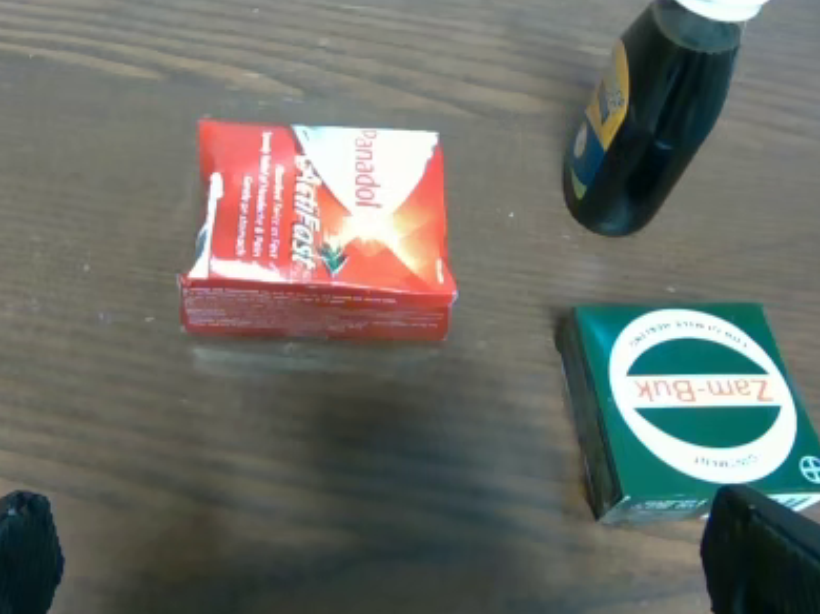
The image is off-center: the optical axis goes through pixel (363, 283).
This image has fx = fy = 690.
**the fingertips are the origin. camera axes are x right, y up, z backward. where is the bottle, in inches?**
(3.8, 3.6, -4.9)

